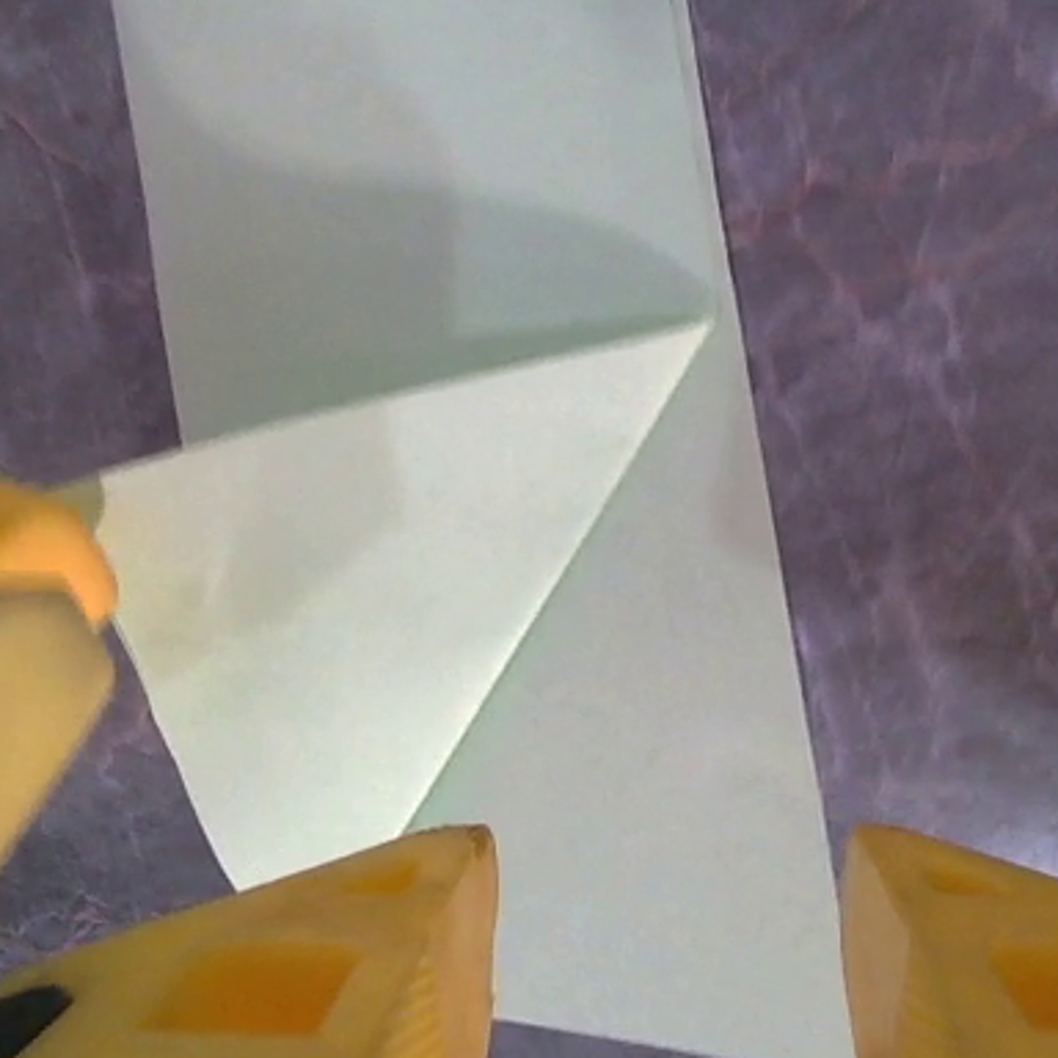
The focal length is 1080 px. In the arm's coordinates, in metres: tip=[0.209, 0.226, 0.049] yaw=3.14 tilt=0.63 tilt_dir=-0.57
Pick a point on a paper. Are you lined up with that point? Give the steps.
Paper: pixel (442, 254)
Where the gripper would land if lowered vertically: (838, 744)
Offset right in the image ≈ -0.057 m
Offset up in the image ≈ 0.058 m
Image right, in the arm's axes = (cos(yaw), sin(yaw)) = (cos(3.14), sin(3.14)) = (-1.000, 0.002)
Image up, in the arm's axes = (-sin(yaw), cos(yaw)) = (-0.002, -1.000)
Move = offset right × image right + offset up × image up = -0.057 × (-1.000, 0.002) + 0.058 × (-0.002, -1.000) = (0.057, -0.058) m
Goal = tip + move = (0.209, 0.226) + (0.057, -0.058) = (0.266, 0.168) m
Length of the move = √(0.057² + (-0.058)²) = 0.081 m
Lined up (within 0.02 m)? 0.081 ≥ 0.02, so no
